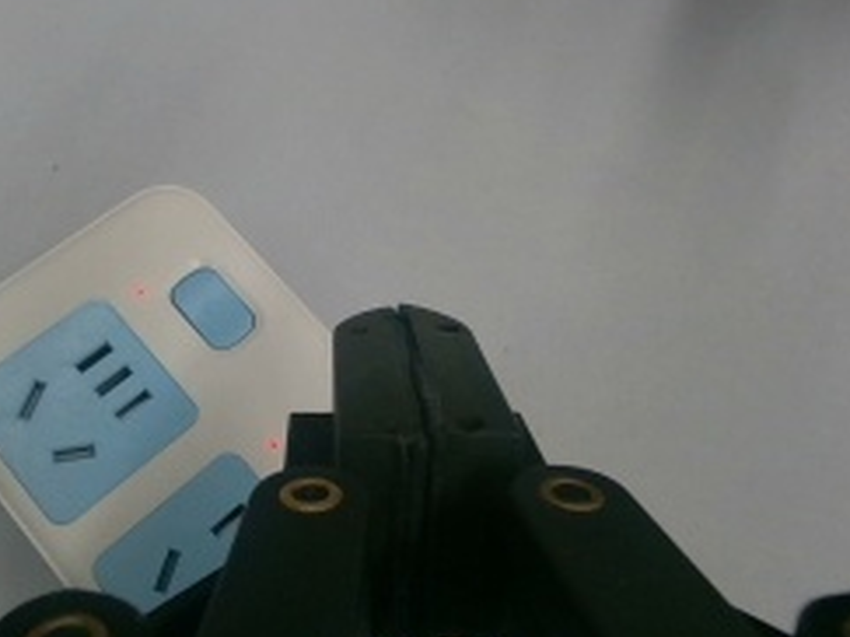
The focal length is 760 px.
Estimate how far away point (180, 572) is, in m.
0.139
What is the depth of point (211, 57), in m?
0.218
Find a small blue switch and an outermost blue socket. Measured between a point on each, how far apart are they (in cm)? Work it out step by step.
Small blue switch: pixel (215, 306), depth: about 16.0 cm
Outermost blue socket: pixel (78, 411), depth: about 14.8 cm
Gap in the image plane: about 3.2 cm
Depth gap = 16.0 - 14.8 = 1.2 cm
Total distance = sqrt(gap in the image plane^2 + depth gap^2) = sqrt(3.2^2 + 1.2^2) = 3.4 cm
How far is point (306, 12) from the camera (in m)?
0.228
